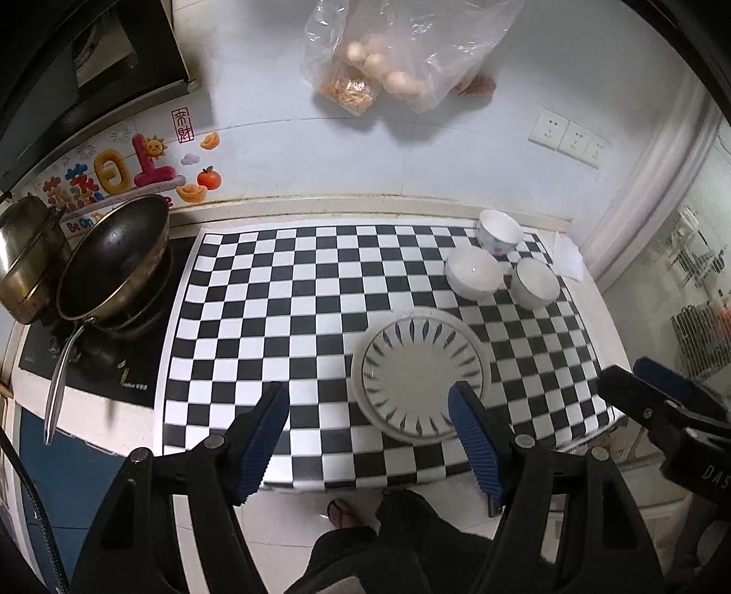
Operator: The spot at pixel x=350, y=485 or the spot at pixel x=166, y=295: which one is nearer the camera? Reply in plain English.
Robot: The spot at pixel x=350, y=485, it seems.
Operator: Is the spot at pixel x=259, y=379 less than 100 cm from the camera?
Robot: Yes
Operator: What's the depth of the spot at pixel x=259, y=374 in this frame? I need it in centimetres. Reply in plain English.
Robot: Close to 41.2 cm.
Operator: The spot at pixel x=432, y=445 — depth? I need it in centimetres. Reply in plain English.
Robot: 37.1 cm, roughly.
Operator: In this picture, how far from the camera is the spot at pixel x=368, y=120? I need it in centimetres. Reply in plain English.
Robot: 44.9 cm, roughly.
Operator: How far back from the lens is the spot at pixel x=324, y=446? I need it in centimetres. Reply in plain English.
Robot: Roughly 36.2 cm from the viewpoint.
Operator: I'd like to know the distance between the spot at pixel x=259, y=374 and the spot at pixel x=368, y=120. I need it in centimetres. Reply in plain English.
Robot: Approximately 49.5 cm.
